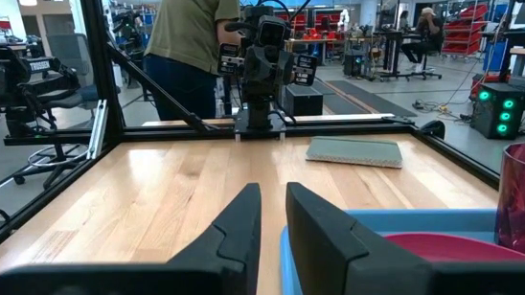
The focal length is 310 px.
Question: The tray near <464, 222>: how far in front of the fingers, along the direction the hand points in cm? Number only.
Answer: 22.2

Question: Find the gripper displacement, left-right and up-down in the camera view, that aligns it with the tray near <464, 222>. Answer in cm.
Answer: 25.2 to the right, 16.6 down

